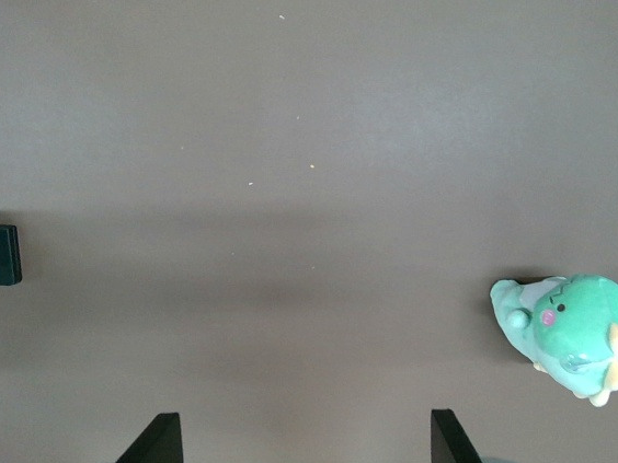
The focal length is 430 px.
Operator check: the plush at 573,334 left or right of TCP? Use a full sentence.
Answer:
To grasp the plush at 573,334, the jaws have to slide right.
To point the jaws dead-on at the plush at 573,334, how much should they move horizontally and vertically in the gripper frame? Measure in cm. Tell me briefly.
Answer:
You'd move 24.5 centimetres right and 3.7 centimetres down.
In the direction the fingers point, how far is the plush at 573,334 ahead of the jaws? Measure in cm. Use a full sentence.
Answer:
Depth-wise, along the approach, the plush at 573,334 lies in front of the fingers by 24.1 centimetres.
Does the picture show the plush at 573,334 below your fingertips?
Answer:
No.
